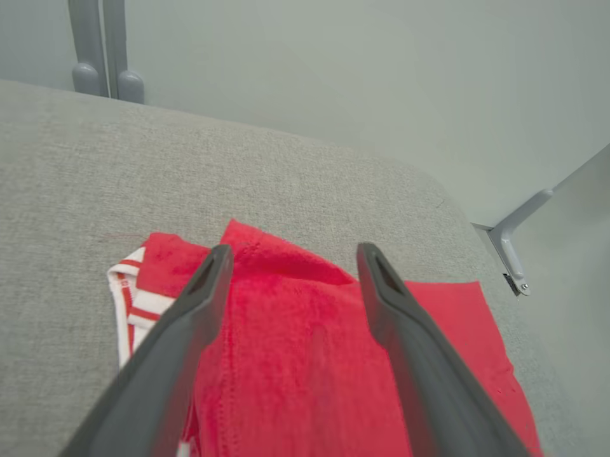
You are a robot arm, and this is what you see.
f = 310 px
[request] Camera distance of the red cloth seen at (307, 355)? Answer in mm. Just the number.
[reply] 146
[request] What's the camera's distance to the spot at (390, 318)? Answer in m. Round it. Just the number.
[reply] 0.08
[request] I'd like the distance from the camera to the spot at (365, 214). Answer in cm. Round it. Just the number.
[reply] 28
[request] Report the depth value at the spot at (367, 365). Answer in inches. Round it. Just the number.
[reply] 6
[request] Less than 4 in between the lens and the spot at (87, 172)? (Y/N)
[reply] N
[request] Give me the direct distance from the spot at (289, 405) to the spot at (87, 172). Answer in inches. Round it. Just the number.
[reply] 7
